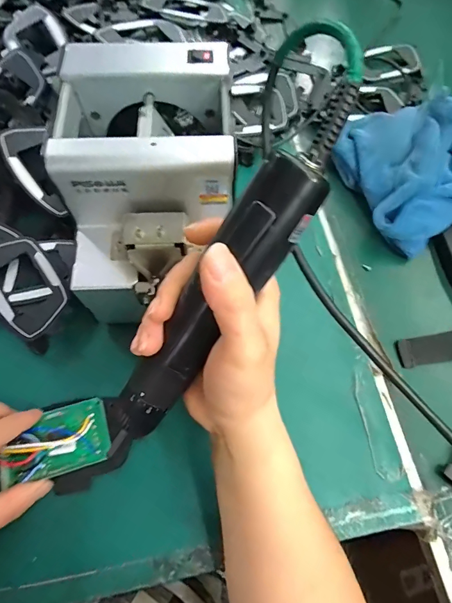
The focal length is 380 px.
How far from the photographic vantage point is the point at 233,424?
21.3cm

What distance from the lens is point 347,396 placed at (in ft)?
1.080

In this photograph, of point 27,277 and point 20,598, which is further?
point 27,277

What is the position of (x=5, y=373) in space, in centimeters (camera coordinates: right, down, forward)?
(-19.0, 6.2, 33.3)

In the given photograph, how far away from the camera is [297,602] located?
0.220 metres

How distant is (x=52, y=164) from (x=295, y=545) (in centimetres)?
27.8

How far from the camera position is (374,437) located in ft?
1.043

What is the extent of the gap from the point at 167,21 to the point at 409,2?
1.223ft

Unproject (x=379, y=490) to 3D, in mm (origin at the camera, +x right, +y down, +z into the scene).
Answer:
(122, 149, 301)

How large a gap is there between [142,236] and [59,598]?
26.5 centimetres

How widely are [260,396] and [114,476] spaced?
17.7 centimetres

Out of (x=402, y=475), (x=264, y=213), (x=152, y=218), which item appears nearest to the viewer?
(x=264, y=213)

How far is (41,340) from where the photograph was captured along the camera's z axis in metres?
0.338

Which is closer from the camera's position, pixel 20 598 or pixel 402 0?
pixel 20 598

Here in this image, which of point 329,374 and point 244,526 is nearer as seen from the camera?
point 244,526

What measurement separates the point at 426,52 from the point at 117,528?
0.715m

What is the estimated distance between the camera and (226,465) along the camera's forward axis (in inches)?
9.49

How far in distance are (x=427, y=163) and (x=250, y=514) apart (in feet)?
1.154

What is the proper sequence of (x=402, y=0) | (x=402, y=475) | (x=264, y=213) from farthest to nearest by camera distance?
(x=402, y=0) > (x=402, y=475) > (x=264, y=213)

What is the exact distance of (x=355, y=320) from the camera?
0.357 meters

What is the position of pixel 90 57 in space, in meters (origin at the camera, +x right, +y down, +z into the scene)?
(-0.105, -0.189, 0.299)

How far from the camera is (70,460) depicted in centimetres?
30.1

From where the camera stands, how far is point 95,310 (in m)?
0.332
